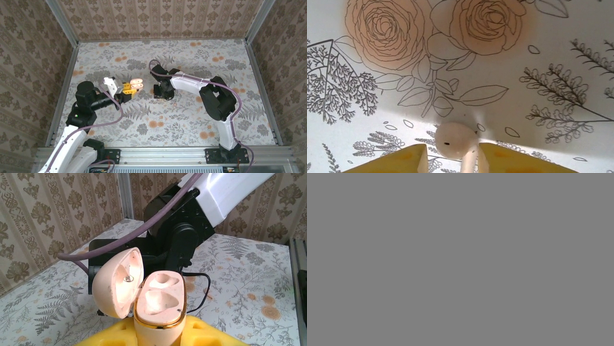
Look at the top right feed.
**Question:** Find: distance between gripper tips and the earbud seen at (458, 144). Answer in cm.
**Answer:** 0.6

